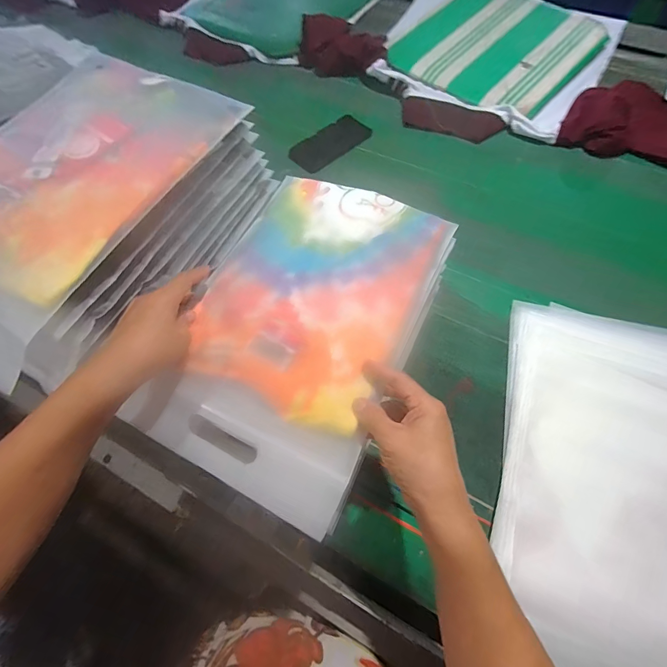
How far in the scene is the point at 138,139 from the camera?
35.6 cm

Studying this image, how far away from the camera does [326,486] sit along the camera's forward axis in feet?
1.006

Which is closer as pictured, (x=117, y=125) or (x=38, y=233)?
(x=38, y=233)

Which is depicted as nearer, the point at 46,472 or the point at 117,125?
the point at 46,472

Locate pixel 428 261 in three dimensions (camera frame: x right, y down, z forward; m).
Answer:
(0.109, -0.082, 0.403)

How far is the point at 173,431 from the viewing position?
343 mm

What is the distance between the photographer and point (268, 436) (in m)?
0.331

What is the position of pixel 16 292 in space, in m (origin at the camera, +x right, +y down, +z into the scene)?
(-0.263, -0.034, 0.291)

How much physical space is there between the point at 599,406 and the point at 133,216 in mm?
578

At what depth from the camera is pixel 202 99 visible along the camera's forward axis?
0.381 meters

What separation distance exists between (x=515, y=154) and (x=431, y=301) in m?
0.397

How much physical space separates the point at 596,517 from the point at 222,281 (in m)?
0.502

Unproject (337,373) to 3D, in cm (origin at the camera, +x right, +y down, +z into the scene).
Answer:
(0.4, 3.9, 34.6)

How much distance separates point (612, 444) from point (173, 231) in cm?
57.2

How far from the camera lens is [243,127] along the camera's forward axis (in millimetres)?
407

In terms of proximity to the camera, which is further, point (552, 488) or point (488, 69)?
point (488, 69)

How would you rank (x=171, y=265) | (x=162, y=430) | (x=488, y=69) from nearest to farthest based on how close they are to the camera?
(x=162, y=430) → (x=171, y=265) → (x=488, y=69)

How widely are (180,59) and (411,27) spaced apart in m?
0.588

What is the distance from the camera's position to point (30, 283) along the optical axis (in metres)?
0.292

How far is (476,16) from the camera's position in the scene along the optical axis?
33.54 inches

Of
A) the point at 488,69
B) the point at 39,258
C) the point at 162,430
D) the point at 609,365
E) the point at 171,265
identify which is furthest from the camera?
the point at 488,69

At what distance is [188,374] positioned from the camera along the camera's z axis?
35.6 cm

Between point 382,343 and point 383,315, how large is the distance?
0.032 m
